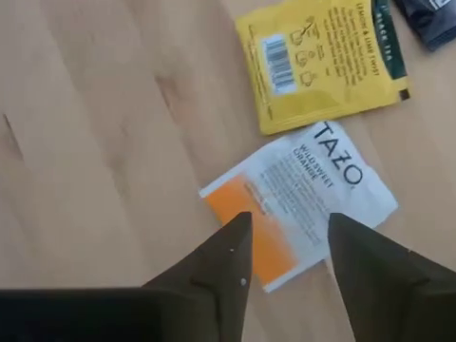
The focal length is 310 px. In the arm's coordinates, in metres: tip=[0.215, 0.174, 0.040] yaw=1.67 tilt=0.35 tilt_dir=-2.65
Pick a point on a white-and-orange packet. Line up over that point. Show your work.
White-and-orange packet: at (296, 201)
Where the gripper would land: (300, 205)
Error right in the image ≈ -0.002 m
Error up in the image ≈ 0.002 m
Image right, in the arm's axes = (cos(yaw), sin(yaw)) = (cos(1.67), sin(1.67)) = (-0.099, 0.995)
Image up, in the arm's axes = (-sin(yaw), cos(yaw)) = (-0.995, -0.099)
Move = error right · image right + error up · image up = -0.002 · (-0.099, 0.995) + 0.002 · (-0.995, -0.099) = (-0.002, -0.002) m
New position = tip + move = (0.215, 0.174) + (-0.002, -0.002) = (0.213, 0.172) m
Distance to move = √((-0.002)² + (-0.002)²) = 0.003 m
Lined up to begin with (within 0.02 m)? 0.003 < 0.02, so yes
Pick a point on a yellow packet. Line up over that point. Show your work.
Yellow packet: at (320, 57)
Where the gripper would land: (300, 205)
Error right in the image ≈ 0.010 m
Error up in the image ≈ 0.075 m
Image right, in the arm's axes = (cos(yaw), sin(yaw)) = (cos(1.67), sin(1.67)) = (-0.099, 0.995)
Image up, in the arm's axes = (-sin(yaw), cos(yaw)) = (-0.995, -0.099)
Move = error right · image right + error up · image up = 0.010 · (-0.099, 0.995) + 0.075 · (-0.995, -0.099) = (-0.076, 0.003) m
New position = tip + move = (0.215, 0.174) + (-0.076, 0.003) = (0.139, 0.177) m
Distance to move = √((-0.076)² + 0.003²) = 0.076 m
Lined up to begin with (within 0.02 m)? 0.076 ≥ 0.02, so no
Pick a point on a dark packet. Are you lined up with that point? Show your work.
Dark packet: at (448, 14)
Where the gripper would land: (300, 205)
Error right in the image ≈ 0.071 m
Error up in the image ≈ 0.093 m
Image right, in the arm's axes = (cos(yaw), sin(yaw)) = (cos(1.67), sin(1.67)) = (-0.099, 0.995)
Image up, in the arm's axes = (-sin(yaw), cos(yaw)) = (-0.995, -0.099)
Move = error right · image right + error up · image up = 0.071 · (-0.099, 0.995) + 0.093 · (-0.995, -0.099) = (-0.100, 0.061) m
New position = tip + move = (0.215, 0.174) + (-0.100, 0.061) = (0.115, 0.235) m
Distance to move = √((-0.100)² + 0.061²) = 0.117 m
Lined up (within 0.02 m)? 0.117 ≥ 0.02, so no
